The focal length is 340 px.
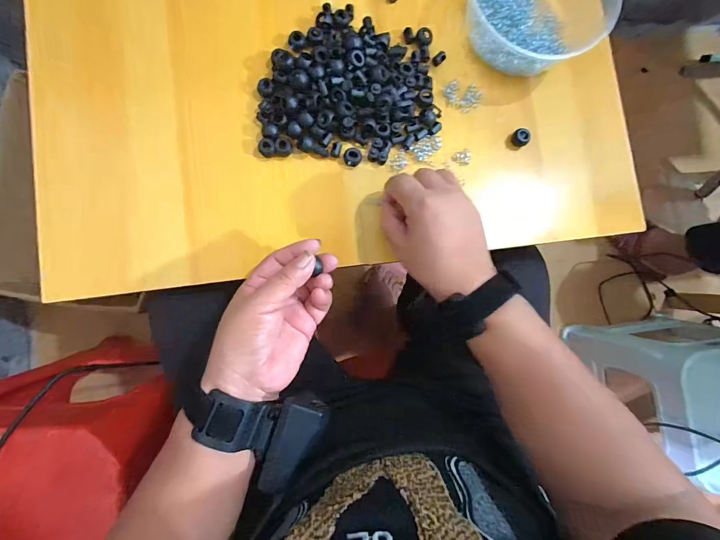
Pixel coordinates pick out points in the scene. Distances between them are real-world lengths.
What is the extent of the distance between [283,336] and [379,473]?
0.125 m

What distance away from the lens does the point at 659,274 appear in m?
0.858

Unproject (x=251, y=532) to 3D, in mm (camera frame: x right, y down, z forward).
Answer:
(-79, 190, 244)

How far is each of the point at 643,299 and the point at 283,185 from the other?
0.988 m

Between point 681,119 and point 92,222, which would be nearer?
point 92,222

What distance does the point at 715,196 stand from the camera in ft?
3.173

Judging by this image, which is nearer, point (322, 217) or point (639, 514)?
point (639, 514)

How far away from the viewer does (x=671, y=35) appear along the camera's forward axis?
3.233 feet

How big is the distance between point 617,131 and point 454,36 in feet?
0.662

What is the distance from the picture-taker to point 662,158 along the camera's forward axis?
1029 mm

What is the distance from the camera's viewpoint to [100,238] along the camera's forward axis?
1.112 ft

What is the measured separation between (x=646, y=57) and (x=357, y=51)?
4.107 feet

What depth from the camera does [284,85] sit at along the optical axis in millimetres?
321

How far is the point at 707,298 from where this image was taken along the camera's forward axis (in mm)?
852

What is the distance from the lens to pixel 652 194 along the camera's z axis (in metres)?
1.063

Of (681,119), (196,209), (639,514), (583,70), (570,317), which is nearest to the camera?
(639,514)

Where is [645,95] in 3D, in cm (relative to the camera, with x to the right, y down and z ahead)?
(91.2, -55.8, 107.8)

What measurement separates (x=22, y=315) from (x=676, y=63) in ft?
5.957

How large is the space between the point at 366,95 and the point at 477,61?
0.134m

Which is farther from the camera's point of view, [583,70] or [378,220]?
[583,70]

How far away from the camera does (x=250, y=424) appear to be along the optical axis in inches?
9.79

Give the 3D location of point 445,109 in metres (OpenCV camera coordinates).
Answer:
(0.089, -0.167, 0.350)

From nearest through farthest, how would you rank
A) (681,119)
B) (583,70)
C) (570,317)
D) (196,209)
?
(196,209) < (583,70) < (570,317) < (681,119)
